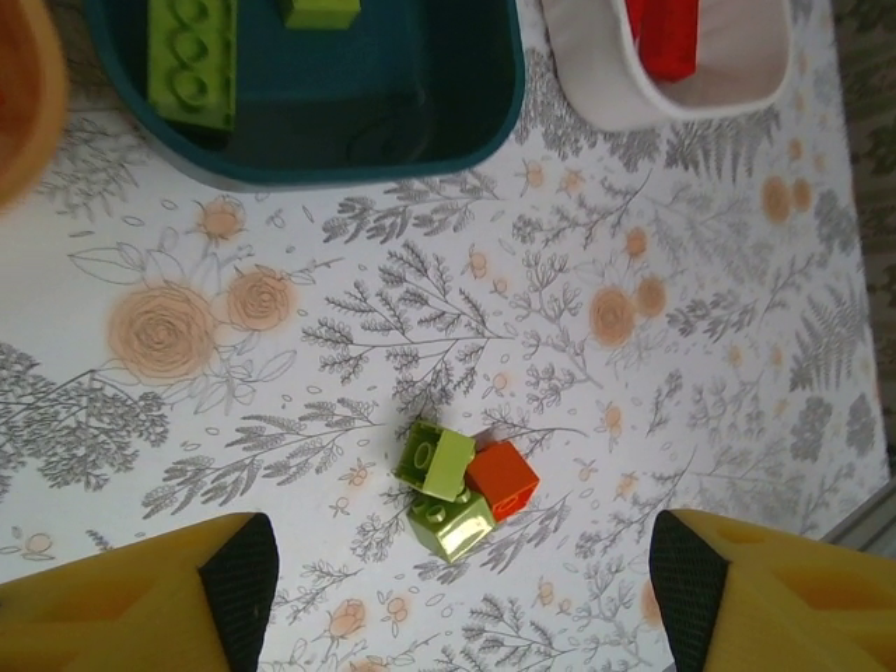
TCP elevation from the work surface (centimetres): 17.8
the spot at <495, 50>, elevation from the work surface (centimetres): 5.5
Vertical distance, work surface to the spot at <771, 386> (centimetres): 0.0
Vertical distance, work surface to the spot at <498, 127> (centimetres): 6.4
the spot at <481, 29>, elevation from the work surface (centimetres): 4.8
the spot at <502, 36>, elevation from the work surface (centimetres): 6.0
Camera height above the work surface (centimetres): 25.8
